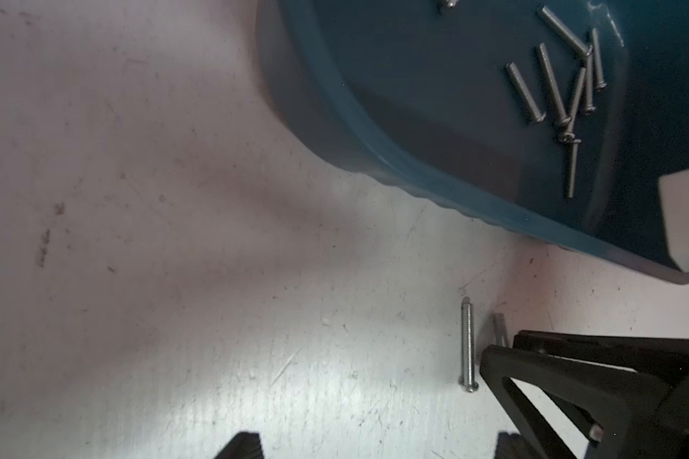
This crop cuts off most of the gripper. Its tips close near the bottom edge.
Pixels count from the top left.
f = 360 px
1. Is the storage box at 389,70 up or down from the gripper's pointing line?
up
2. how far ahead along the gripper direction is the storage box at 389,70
10.5 cm
